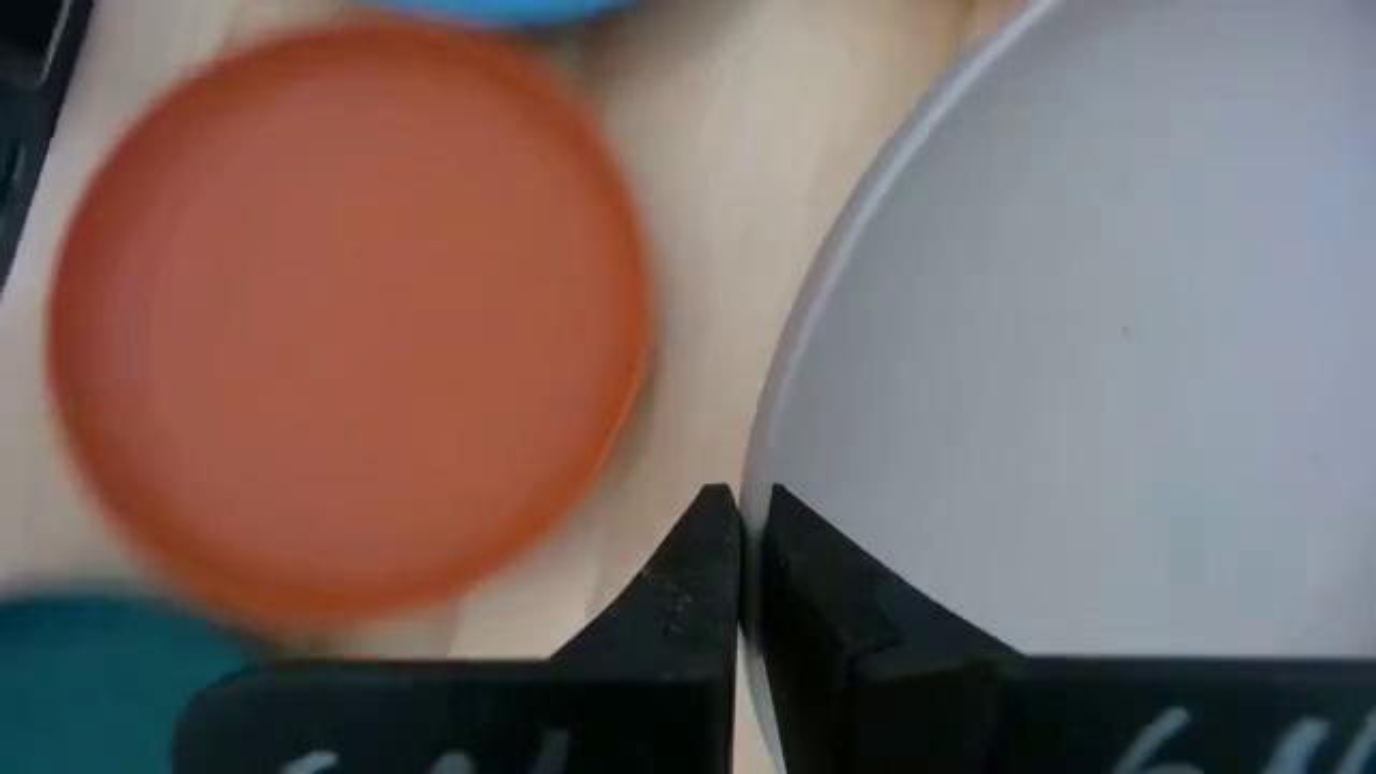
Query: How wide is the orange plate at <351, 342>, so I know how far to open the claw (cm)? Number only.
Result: 20.2
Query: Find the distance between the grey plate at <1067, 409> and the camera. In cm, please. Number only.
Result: 12.6
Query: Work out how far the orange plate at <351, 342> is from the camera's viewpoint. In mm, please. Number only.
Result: 246
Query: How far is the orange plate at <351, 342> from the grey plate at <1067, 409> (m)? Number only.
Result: 0.224
